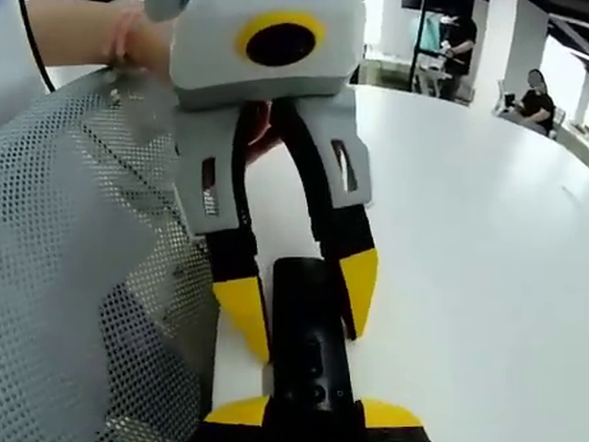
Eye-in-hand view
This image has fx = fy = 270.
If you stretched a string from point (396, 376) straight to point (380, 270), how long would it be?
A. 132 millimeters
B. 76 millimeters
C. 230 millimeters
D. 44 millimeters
B
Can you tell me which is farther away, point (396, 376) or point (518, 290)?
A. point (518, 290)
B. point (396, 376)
A
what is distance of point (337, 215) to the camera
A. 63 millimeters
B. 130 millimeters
B
